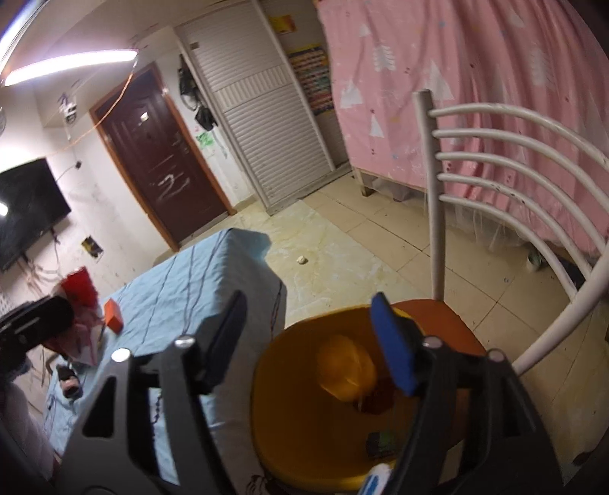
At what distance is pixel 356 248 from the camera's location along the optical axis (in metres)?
1.36

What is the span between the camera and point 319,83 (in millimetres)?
1819

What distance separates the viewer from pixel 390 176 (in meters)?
1.31

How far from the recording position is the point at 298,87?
1.72m

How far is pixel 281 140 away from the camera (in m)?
1.89

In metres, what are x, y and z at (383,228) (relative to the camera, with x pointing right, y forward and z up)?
(0.463, 1.399, 0.076)

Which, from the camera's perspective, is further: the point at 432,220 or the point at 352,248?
the point at 352,248

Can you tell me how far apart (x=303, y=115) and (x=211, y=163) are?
1109 millimetres

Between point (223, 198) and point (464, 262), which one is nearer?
point (464, 262)

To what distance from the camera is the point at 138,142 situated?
185.1 centimetres

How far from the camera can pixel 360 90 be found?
45.62 inches

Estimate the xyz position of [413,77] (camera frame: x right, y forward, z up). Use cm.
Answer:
(50.0, 83.9, 78.3)

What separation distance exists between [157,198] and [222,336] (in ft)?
8.92

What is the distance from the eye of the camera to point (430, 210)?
375 millimetres

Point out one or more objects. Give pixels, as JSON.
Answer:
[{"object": "yellow bin", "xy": [289, 399]}, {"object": "small orange cup", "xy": [346, 367]}, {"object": "white metal chair", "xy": [533, 182]}, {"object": "wrapper", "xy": [77, 289]}]

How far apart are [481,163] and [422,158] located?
1.115ft

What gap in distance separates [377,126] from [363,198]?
0.65 meters

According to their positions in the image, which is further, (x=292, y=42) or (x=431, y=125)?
(x=292, y=42)
